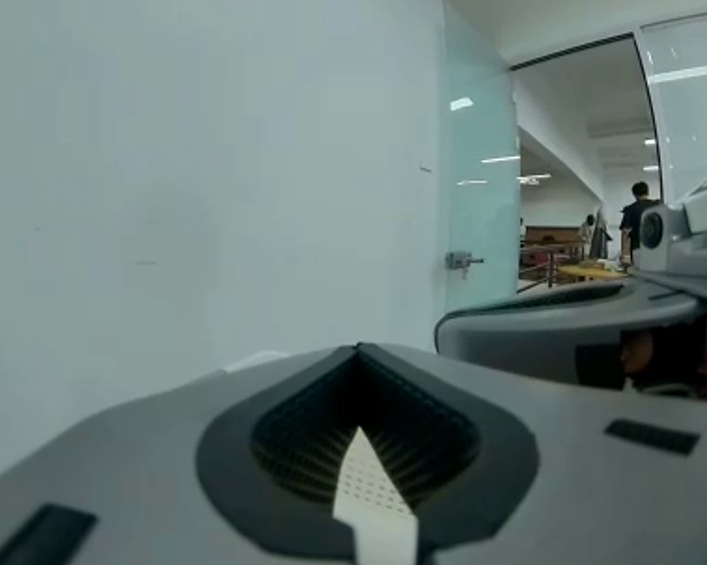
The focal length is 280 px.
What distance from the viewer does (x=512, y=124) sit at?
5.002 feet

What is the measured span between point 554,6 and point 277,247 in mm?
2367

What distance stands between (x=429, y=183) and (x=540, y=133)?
2315mm

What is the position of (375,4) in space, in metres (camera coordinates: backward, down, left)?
(-0.812, -1.152, -0.096)

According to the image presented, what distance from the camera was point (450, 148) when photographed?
47.08 inches

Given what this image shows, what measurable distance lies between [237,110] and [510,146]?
1661mm

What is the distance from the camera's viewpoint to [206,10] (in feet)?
1.642

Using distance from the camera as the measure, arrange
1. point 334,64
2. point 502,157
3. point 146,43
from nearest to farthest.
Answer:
1. point 146,43
2. point 334,64
3. point 502,157

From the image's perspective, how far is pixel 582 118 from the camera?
3.079 meters

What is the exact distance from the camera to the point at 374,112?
3.057 feet

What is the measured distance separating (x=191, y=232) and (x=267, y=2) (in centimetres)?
76.6

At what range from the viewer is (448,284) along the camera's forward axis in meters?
1.244

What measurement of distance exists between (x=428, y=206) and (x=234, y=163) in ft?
2.798

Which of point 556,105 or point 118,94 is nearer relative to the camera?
point 118,94

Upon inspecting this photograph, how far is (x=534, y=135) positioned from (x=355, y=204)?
2570mm

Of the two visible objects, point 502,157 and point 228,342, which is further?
point 502,157

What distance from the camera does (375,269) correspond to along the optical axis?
1087 mm

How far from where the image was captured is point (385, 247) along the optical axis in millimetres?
1096

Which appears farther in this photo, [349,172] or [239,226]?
[349,172]

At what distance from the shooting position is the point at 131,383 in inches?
25.66

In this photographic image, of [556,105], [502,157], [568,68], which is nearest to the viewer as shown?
[502,157]

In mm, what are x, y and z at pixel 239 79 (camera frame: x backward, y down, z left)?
(-628, -560, 335)

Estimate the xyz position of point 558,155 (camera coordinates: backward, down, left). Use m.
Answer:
(-2.815, -1.451, -2.614)
